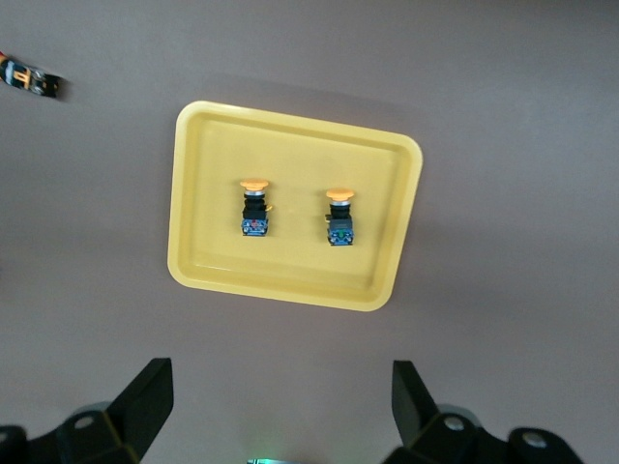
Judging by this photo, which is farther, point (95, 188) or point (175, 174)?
point (95, 188)

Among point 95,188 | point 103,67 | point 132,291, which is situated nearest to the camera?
point 103,67

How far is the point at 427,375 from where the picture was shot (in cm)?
63.5

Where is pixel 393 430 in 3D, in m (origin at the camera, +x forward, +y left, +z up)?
(0.664, -0.145, -0.353)

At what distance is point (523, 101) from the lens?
0.518 metres

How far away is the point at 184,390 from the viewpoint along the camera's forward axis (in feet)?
2.075

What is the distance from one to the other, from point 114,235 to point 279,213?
249 millimetres

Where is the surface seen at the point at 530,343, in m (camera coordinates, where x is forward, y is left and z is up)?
(0.623, -0.367, -0.185)

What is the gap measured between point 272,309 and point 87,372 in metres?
0.332

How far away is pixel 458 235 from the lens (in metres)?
0.569

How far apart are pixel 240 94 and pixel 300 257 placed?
0.249 m

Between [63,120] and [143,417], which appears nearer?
[143,417]

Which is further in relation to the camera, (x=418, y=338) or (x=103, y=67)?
(x=418, y=338)

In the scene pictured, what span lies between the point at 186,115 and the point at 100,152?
146mm

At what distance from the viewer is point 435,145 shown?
532mm

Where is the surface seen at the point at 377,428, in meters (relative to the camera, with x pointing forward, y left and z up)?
(0.663, -0.117, -0.348)

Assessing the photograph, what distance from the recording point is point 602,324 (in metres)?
0.616

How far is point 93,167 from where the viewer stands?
52.9 cm

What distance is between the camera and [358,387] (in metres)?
0.638

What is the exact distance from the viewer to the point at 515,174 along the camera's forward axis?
1.791 feet

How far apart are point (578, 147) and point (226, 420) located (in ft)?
2.335

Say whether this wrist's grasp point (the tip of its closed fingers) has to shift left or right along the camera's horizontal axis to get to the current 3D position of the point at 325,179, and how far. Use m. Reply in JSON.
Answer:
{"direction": "right", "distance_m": 0.030}

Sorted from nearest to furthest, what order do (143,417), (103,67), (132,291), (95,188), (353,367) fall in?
(143,417) < (103,67) < (95,188) < (132,291) < (353,367)

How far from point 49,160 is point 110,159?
0.282ft

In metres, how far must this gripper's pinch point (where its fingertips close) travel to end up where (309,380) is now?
0.505

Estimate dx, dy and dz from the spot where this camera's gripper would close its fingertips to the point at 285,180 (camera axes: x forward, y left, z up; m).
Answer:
(0.378, 0.027, 0.137)

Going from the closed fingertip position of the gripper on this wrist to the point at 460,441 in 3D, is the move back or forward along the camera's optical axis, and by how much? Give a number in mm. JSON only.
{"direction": "back", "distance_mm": 66}
